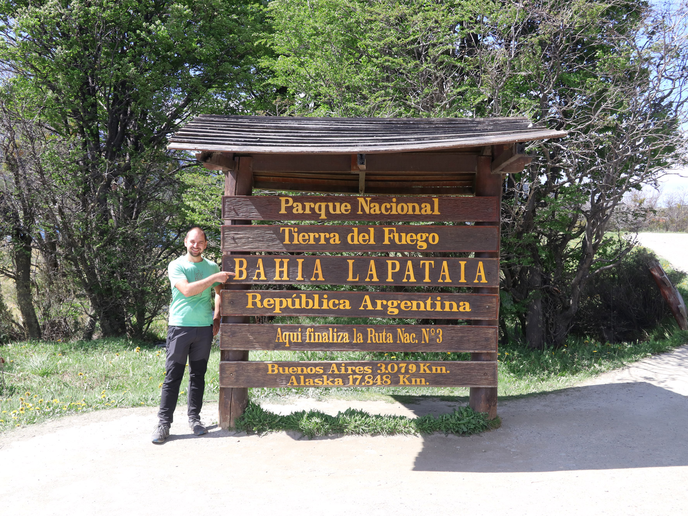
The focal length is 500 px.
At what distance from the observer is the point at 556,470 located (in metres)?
4.21

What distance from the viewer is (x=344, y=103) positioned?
1000 cm

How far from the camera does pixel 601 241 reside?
9.95m

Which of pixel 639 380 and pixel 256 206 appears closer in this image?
pixel 256 206

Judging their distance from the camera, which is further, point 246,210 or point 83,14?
point 83,14

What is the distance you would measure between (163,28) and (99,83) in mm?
2104

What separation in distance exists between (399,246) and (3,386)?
18.3ft

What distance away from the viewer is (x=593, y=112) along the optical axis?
909 cm

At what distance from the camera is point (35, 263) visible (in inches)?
468

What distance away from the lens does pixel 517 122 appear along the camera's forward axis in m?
5.08

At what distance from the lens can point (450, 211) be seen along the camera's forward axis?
509 centimetres

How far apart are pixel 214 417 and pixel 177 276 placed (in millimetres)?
1730

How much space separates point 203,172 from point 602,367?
898cm

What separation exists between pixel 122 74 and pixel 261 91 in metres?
4.53

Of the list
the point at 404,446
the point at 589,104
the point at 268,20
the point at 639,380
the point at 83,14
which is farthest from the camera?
the point at 268,20

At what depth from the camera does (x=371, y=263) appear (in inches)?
199

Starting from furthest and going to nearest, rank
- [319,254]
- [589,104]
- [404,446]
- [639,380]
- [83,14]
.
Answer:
[83,14], [589,104], [639,380], [319,254], [404,446]

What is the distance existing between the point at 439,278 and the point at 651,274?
26.3 ft

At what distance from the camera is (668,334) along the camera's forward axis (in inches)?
356

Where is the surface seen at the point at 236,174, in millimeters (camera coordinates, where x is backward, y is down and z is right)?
(-5063, -851, -1098)

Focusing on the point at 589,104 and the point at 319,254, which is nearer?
the point at 319,254

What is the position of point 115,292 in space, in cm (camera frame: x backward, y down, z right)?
(-1165, 83, -541)

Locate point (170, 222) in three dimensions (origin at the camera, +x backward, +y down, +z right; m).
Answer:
(-12.25, -0.88, -4.31)
